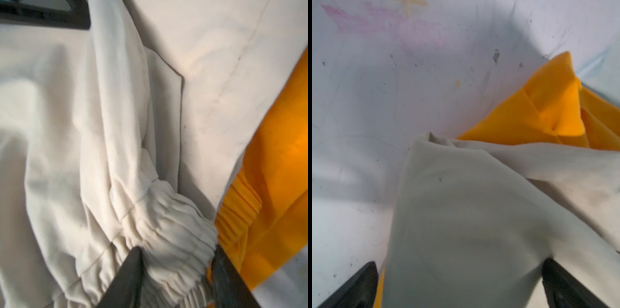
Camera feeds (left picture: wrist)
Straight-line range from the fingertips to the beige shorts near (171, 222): 0.8 in.
